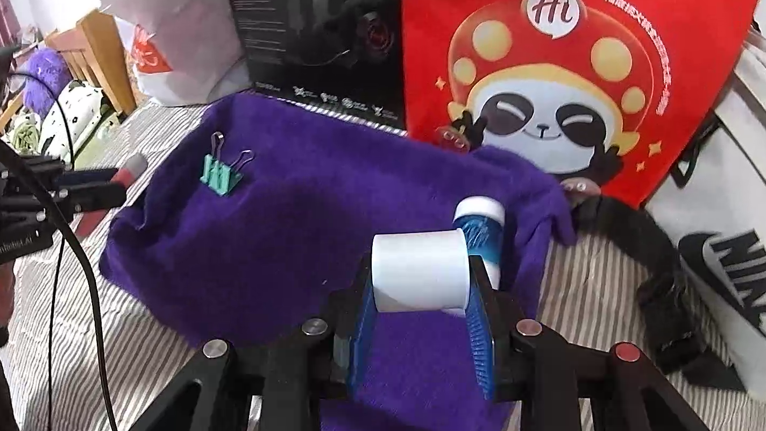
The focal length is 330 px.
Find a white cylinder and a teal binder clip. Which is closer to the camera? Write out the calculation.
White cylinder: pixel (421, 269), depth ≈ 10.0 cm
Teal binder clip: pixel (221, 177), depth ≈ 25.9 cm
Depths: 10.0 < 25.9
Closer: white cylinder
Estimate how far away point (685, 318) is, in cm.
15.7
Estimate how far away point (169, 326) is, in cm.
18.4
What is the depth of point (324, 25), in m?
0.260
